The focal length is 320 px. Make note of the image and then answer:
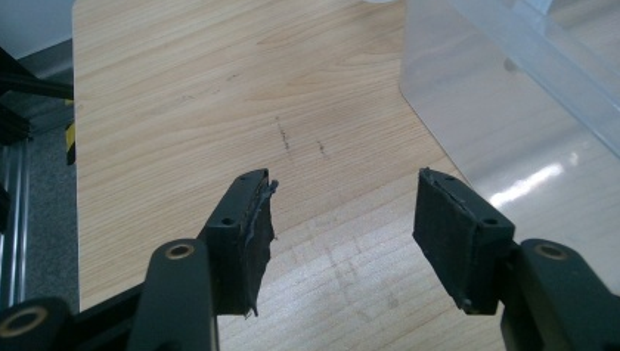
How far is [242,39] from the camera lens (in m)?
0.27

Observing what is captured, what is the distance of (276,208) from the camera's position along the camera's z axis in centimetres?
19.6

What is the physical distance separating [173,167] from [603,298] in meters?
0.22

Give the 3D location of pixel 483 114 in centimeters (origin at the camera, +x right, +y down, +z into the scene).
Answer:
(8.1, -2.9, 14.9)

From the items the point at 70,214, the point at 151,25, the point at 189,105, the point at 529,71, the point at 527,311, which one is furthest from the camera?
the point at 70,214

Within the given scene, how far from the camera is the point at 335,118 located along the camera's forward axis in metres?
0.22

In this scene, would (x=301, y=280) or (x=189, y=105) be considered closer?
(x=301, y=280)

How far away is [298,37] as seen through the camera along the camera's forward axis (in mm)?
260

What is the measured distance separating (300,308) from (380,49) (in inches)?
7.51

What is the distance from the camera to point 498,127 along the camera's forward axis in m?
0.14

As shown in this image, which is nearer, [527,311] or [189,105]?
[527,311]

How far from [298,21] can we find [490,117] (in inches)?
7.34

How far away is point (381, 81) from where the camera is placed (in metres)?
0.23

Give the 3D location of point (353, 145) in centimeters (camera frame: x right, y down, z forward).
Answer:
(2.8, -2.0, 20.7)

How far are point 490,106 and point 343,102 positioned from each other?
0.10 metres

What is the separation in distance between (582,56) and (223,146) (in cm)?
19.1

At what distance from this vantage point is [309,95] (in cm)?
23.2

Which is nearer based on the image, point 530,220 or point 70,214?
point 530,220

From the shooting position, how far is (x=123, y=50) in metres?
0.29

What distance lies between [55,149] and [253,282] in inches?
50.32

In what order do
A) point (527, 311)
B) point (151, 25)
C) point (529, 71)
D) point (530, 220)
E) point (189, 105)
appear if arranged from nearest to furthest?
point (527, 311) < point (529, 71) < point (530, 220) < point (189, 105) < point (151, 25)

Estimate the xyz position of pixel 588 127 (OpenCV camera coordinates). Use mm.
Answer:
(82, -14, 94)

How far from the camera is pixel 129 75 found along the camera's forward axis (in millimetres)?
269
